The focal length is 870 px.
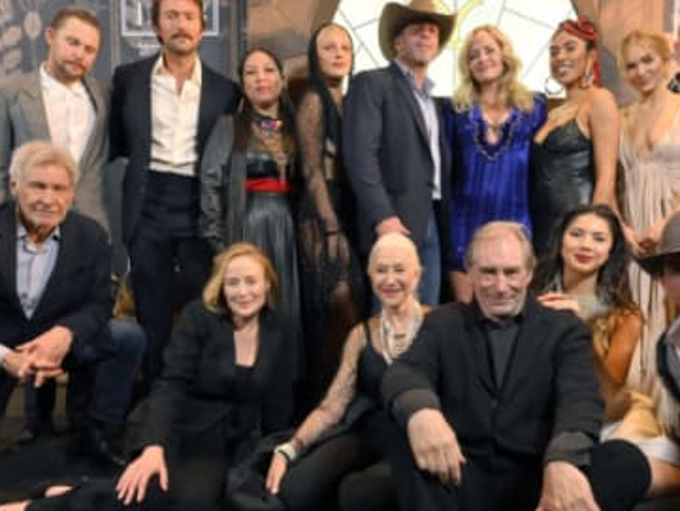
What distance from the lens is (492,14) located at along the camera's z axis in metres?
4.11

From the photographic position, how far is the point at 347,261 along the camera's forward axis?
9.86ft

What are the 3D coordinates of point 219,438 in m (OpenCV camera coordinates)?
(-0.36, 0.55, 2.58)

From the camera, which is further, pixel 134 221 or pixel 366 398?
pixel 134 221

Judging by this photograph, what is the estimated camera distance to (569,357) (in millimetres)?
2018

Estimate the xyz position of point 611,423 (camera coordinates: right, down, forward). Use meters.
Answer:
(0.74, 0.45, 2.35)

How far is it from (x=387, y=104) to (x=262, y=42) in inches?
47.2

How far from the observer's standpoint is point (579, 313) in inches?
94.1

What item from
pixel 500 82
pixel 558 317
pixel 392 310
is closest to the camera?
pixel 558 317

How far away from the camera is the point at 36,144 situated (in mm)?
2757

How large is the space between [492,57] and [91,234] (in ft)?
4.77

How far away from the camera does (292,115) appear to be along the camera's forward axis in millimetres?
3097

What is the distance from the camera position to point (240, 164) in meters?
3.03

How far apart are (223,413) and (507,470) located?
93 cm

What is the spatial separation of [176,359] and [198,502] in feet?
1.36

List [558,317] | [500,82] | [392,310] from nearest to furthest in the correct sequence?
[558,317] < [392,310] < [500,82]

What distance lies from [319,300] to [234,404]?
55 cm

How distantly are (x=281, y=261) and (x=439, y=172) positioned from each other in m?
0.63

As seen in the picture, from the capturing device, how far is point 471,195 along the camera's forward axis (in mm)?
2981

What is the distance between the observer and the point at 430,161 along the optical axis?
300 cm

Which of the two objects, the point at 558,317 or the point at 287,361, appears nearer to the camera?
the point at 558,317

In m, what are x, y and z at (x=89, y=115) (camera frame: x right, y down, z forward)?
(-0.93, -0.52, 3.20)

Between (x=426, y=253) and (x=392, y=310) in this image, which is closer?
(x=392, y=310)
